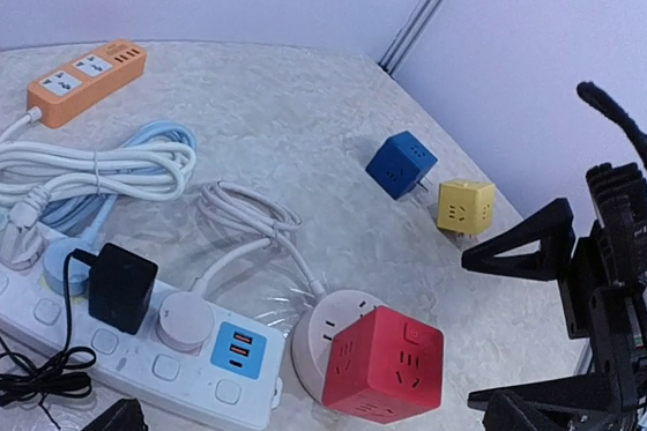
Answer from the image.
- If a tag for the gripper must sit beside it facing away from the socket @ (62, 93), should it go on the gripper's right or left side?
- right
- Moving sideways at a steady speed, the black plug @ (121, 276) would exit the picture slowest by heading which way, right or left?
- right
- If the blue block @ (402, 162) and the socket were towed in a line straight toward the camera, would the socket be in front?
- yes
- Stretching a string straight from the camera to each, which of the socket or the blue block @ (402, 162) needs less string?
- the socket
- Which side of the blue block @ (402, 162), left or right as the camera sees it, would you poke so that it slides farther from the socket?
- left
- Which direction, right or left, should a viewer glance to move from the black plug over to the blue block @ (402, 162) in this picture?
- right
